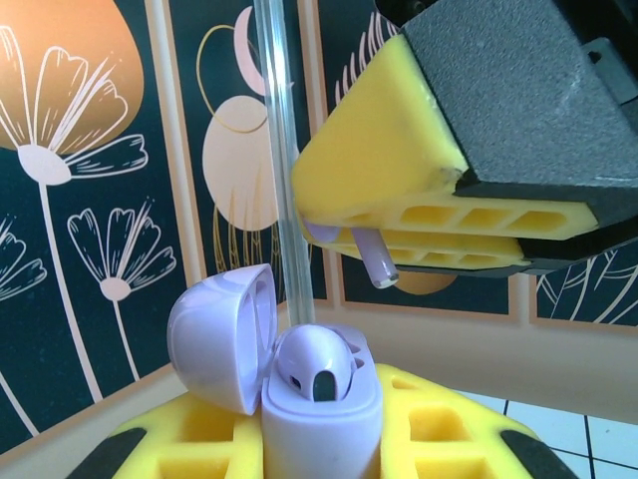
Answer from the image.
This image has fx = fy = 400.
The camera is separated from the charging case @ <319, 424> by 5.7 cm.
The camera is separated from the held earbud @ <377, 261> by 9.0 cm.
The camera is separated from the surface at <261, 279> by 8.1 cm.
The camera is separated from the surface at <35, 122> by 43.6 cm.
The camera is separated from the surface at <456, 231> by 8.9 cm.
